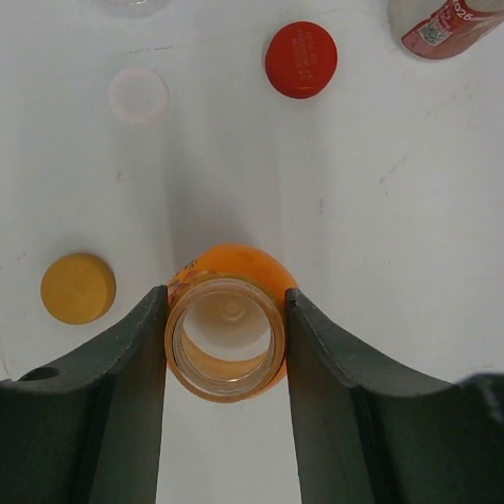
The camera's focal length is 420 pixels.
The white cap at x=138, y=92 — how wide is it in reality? Approx. 3.3 centimetres.
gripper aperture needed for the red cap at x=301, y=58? Approx. 3.9 centimetres.
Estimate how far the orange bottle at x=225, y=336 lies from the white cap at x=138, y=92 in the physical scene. Approx. 15.8 centimetres.
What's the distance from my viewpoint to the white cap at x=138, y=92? Approx. 23.6 centimetres.
